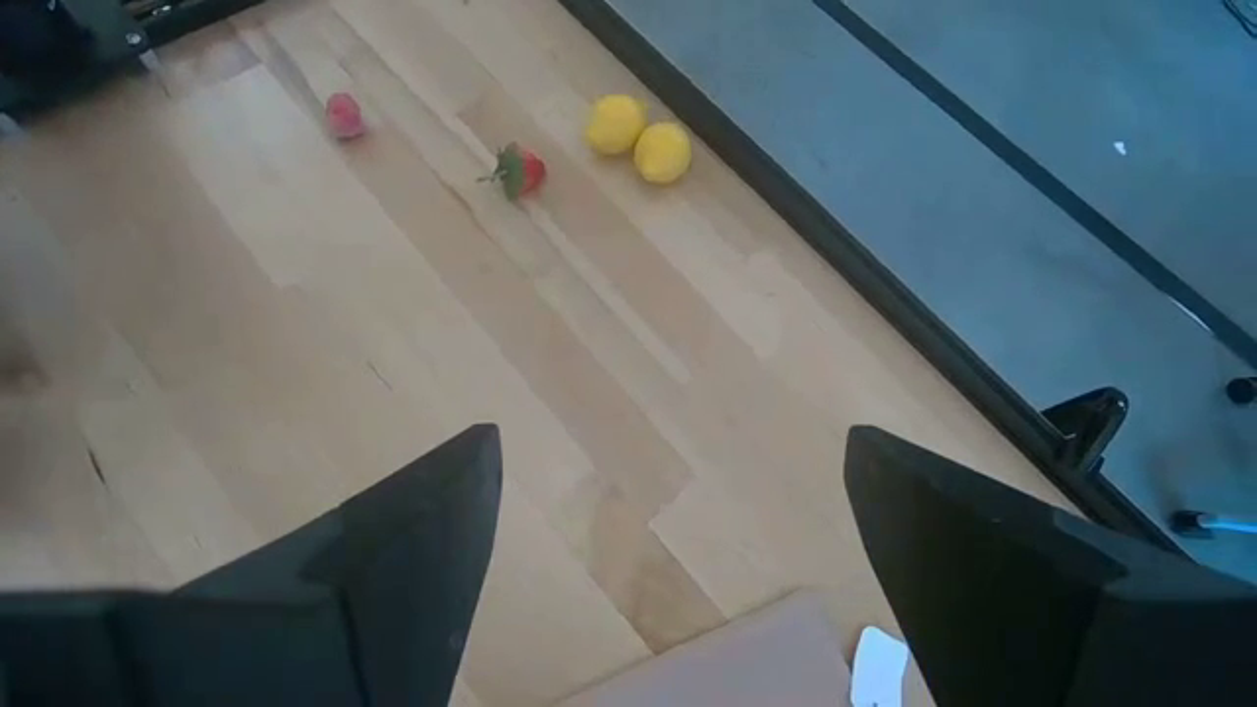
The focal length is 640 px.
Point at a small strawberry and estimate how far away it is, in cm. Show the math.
Pixel: (521, 167)
Edges: (497, 158), (536, 187)
Span in the image = sqrt((536 - 497)^2 + (187 - 158)^2) = 49 px
Actual span: about 3.6 cm
Depth = focal length * actual span / span in the image = 640 * 3.6 / 49 = 47.0 cm
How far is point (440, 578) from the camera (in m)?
0.077
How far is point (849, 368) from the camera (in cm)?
46.7
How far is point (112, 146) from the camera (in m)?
0.479
